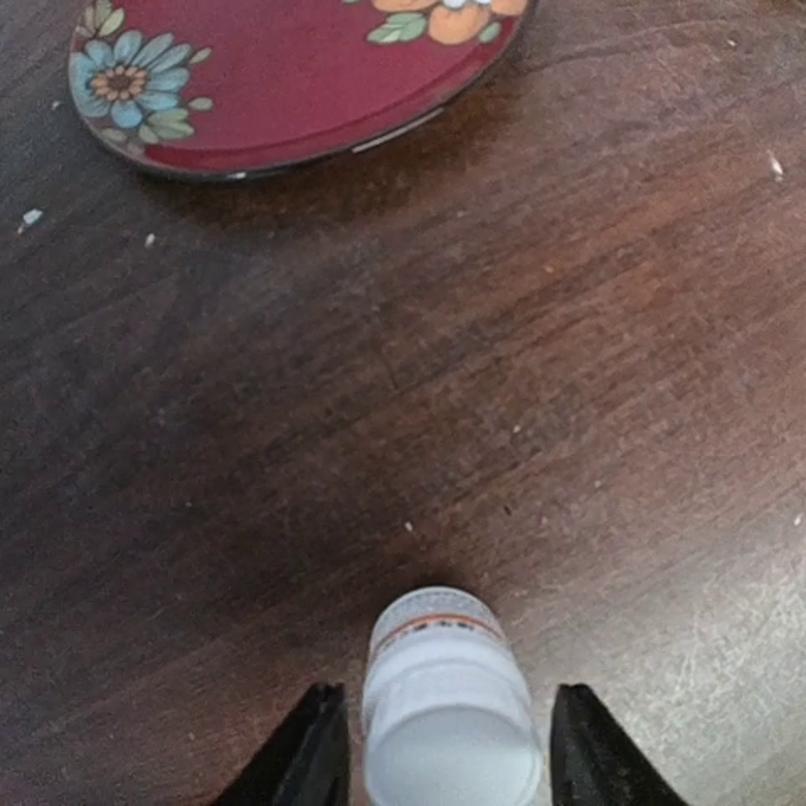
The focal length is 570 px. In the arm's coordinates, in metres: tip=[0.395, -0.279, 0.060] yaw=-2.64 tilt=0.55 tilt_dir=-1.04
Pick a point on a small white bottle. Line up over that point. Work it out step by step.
Small white bottle: at (450, 726)
Spot straight below the gripper: (450, 712)
Offset right in the picture ≈ 0.000 m
Offset up in the picture ≈ 0.004 m
Picture right, in the arm's axes = (cos(yaw), sin(yaw)) = (cos(-2.64), sin(-2.64)) = (-0.877, -0.481)
Picture up, in the arm's axes = (-sin(yaw), cos(yaw)) = (0.481, -0.877)
Move = offset right × picture right + offset up × picture up = 0.000 × (-0.877, -0.481) + 0.004 × (0.481, -0.877) = (0.002, -0.004) m
Goal = tip + move = (0.395, -0.279) + (0.002, -0.004) = (0.397, -0.283) m
Length of the move = √(0.002² + (-0.004)²) = 0.004 m
Lined up before the move (within 0.02 m)? 0.004 < 0.02, so yes
